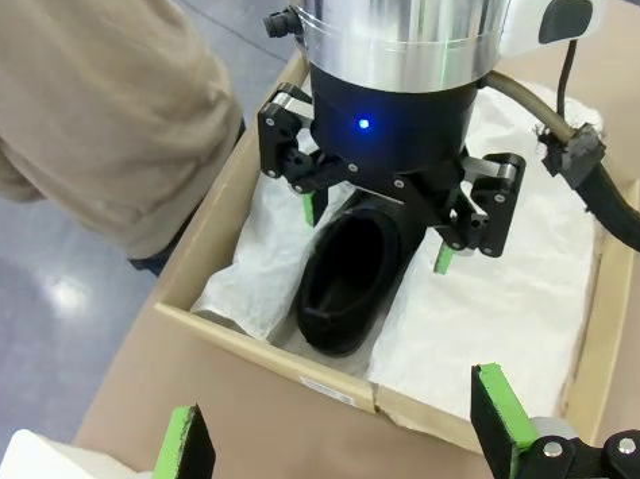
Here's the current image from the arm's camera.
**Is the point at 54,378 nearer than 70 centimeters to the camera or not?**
no

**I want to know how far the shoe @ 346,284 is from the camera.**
48.7 centimeters

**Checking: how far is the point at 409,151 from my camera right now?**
20.4 centimeters

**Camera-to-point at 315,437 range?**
46.6 centimeters

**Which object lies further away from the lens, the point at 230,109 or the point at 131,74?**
the point at 230,109

